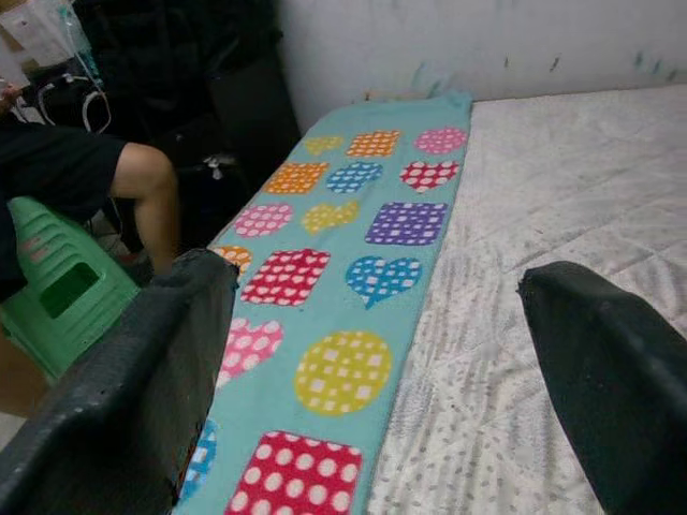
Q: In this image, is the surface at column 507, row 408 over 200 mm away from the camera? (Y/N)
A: Y
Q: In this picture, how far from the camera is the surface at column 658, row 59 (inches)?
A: It's roughly 39.5 in from the lens.
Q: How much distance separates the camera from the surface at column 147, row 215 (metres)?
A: I'd say 1.092 m.
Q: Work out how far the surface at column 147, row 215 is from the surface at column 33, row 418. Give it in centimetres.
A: approx 114.0 cm
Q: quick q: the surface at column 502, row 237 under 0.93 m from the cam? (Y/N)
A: Y
